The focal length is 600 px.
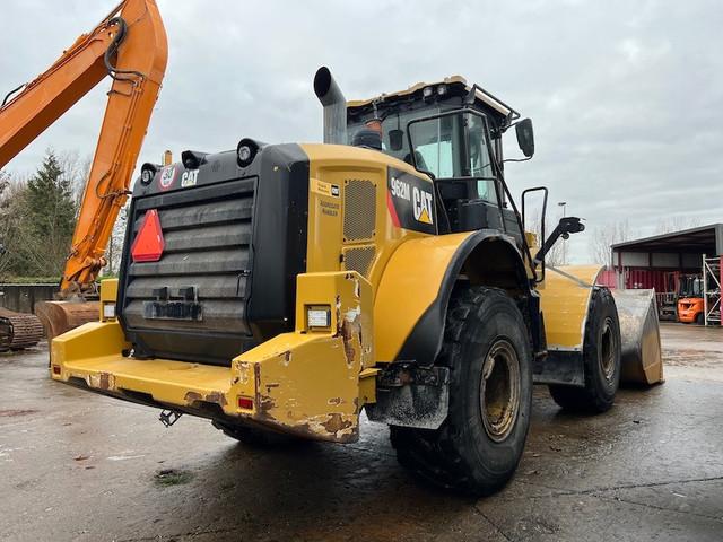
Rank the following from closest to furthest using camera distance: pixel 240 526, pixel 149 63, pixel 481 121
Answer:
pixel 240 526 < pixel 481 121 < pixel 149 63

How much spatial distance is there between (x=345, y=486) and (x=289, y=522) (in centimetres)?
63

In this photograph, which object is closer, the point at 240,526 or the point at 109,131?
the point at 240,526

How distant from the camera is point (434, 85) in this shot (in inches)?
194

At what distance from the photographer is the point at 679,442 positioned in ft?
15.5

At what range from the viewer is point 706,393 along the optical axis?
6879 mm

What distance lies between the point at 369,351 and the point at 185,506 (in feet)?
5.07

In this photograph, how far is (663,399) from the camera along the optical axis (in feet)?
21.5

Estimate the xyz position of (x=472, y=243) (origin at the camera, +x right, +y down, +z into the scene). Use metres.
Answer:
(0.66, -0.16, 3.53)

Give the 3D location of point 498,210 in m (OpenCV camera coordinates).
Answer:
(1.10, -0.48, 4.78)

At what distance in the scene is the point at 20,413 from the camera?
20.8ft

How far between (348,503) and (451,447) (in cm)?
75

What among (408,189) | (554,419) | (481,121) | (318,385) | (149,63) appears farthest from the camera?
(149,63)

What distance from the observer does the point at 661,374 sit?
296 inches

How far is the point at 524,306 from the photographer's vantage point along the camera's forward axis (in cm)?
450

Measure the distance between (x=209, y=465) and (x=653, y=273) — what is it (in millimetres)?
27623

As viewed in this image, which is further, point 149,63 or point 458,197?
point 149,63

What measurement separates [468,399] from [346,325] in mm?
946

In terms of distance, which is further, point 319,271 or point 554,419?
point 554,419

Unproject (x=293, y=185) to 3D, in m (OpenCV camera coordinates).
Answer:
(-0.37, -0.46, 3.20)

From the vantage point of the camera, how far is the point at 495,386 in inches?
153

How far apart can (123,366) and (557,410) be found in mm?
4292

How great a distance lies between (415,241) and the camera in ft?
12.2
